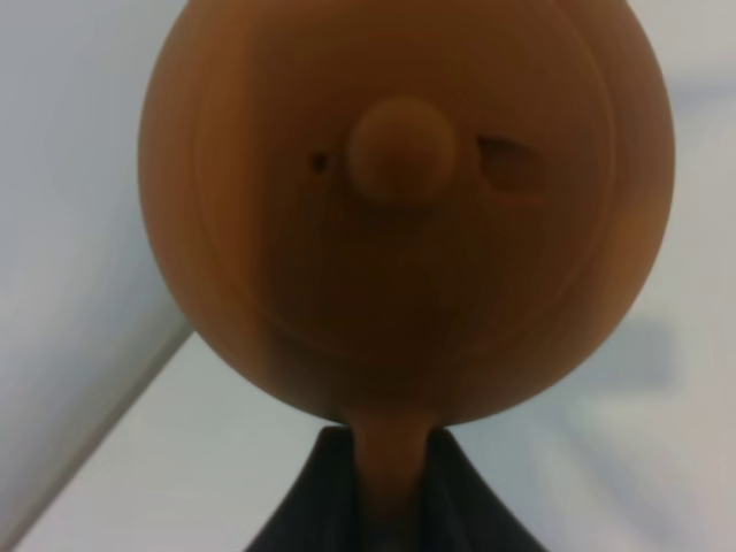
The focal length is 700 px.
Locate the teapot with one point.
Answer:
(404, 196)

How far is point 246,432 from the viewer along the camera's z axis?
0.992 feet

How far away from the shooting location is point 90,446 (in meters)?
0.338

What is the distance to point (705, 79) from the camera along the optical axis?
0.828 ft

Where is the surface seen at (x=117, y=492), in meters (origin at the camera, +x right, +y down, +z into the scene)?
(-0.115, 0.102, 0.327)

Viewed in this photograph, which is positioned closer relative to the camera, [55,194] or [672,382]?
[672,382]

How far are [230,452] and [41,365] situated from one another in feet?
0.397

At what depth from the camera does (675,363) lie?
9.60 inches

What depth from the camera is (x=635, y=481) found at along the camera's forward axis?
0.243m

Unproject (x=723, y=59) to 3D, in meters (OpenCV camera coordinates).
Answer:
(0.127, -0.076, 0.250)

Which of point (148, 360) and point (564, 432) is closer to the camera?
point (564, 432)

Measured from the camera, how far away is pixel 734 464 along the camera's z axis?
232mm

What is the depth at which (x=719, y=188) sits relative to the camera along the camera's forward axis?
0.809 feet

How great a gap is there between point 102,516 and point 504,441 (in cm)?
19.3

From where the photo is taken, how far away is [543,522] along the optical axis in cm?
25.2

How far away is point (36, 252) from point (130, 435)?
0.362 ft

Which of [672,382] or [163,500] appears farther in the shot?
[163,500]

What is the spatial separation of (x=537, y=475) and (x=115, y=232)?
22.4 cm
